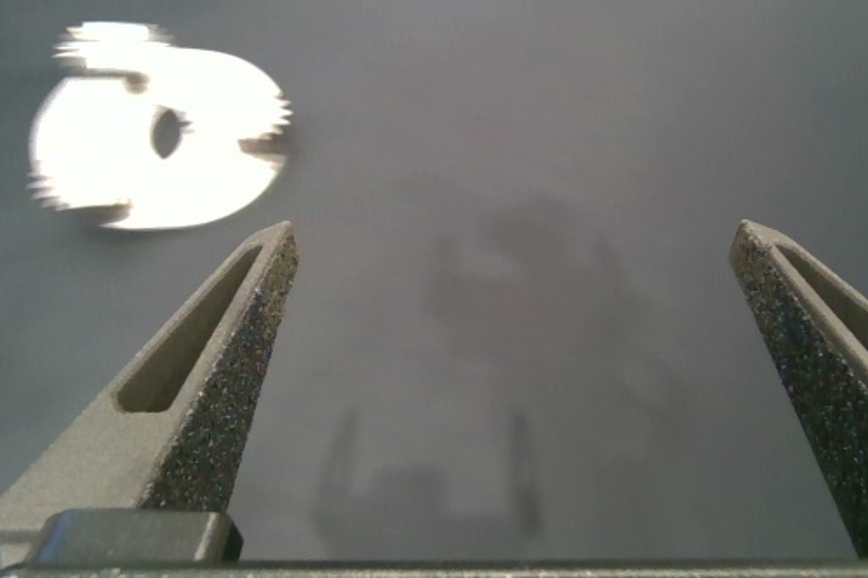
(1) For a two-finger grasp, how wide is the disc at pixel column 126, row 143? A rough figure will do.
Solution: Approximately 165mm
